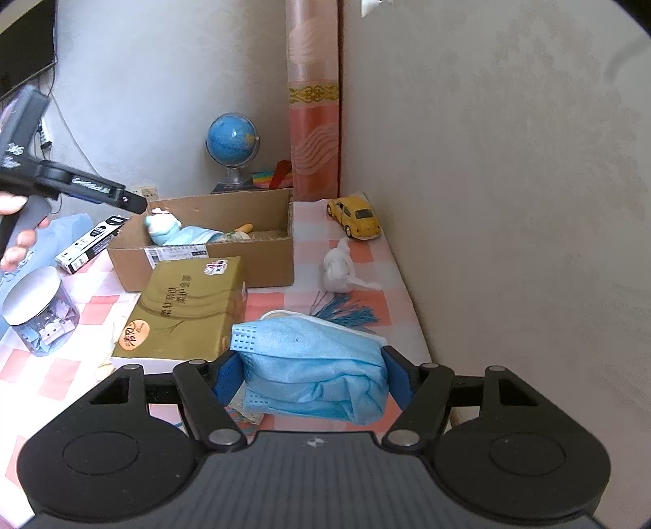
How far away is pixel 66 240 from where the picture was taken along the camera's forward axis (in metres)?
0.699

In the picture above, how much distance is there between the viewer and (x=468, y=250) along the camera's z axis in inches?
8.17

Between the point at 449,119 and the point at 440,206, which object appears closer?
the point at 449,119

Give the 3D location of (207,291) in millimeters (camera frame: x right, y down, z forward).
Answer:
(-93, 11, 248)

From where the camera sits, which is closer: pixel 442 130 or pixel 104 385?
pixel 104 385

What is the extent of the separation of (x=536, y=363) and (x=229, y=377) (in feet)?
0.506

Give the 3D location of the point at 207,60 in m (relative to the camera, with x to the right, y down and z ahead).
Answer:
(-0.448, -0.896, 0.948)

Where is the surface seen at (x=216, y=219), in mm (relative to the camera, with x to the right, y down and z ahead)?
(-147, -86, 420)

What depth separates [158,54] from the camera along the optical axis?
2.912 feet

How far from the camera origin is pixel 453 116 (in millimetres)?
204

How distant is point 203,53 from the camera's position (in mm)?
926

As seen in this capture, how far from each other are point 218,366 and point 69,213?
1.827 m

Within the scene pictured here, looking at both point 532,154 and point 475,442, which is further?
point 532,154

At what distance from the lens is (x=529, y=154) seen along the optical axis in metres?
0.126

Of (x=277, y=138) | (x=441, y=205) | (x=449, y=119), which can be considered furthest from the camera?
(x=277, y=138)

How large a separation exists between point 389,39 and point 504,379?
1.412 ft

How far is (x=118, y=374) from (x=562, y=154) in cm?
20.1

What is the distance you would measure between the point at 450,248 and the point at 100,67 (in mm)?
1566

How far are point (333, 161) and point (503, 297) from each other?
31.78 inches

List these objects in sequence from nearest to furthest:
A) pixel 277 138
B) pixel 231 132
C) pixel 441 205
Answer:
1. pixel 441 205
2. pixel 231 132
3. pixel 277 138

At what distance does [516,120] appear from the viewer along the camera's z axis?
129 mm

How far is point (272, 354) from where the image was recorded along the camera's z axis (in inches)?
4.55

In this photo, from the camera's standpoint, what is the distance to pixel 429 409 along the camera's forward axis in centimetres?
6.7
